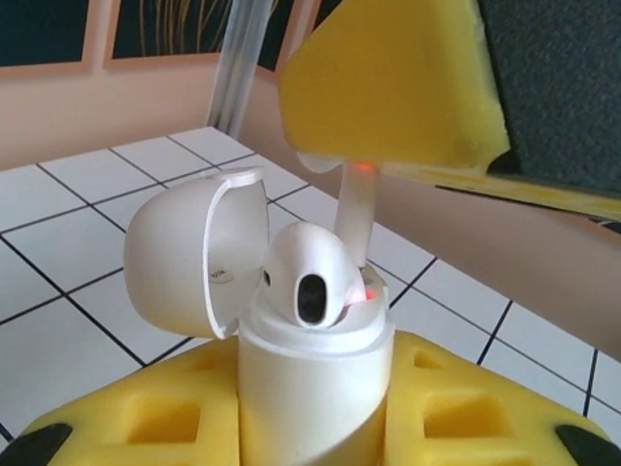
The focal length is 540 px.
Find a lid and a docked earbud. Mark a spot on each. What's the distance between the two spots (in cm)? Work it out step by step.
Lid: pixel (197, 239), depth ≈ 7.0 cm
Docked earbud: pixel (313, 277), depth ≈ 6.5 cm
Gap in the image plane ≈ 1.5 cm
Depth gap = 7.0 − 6.5 = 0.5 cm
Distance = √(gap in the image plane² + depth gap²) = √(1.5² + 0.5²) = 1.6 cm
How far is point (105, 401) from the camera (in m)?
0.066
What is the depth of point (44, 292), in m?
0.439
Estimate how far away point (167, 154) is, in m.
0.719
